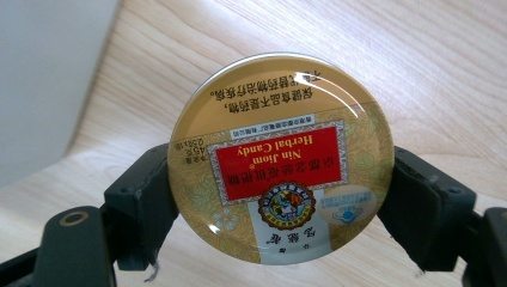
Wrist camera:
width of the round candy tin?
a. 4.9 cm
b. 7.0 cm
b. 7.0 cm
